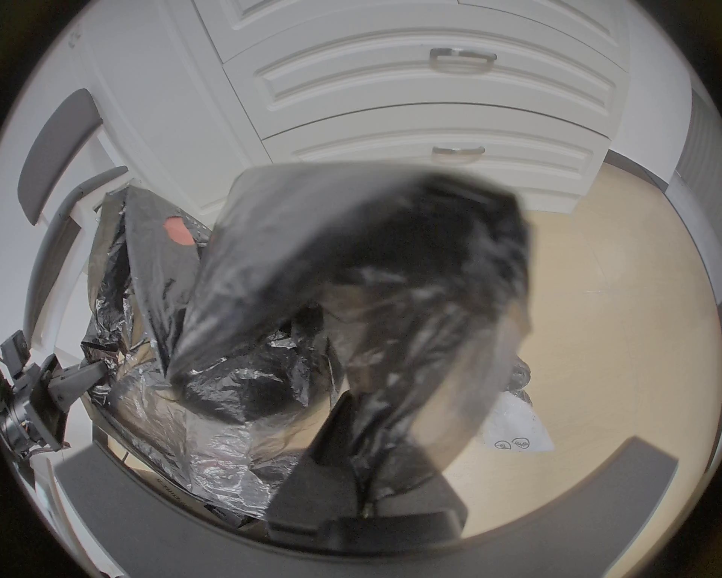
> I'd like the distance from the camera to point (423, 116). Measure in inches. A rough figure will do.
11 inches.
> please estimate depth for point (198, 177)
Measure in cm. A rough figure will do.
Roughly 38 centimetres from the viewpoint.
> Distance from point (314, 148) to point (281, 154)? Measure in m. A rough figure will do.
I'd say 0.08 metres.
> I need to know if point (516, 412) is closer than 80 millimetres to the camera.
Nope.
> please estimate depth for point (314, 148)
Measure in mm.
It's roughly 345 millimetres from the lens.
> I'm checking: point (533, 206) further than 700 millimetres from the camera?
Nope.
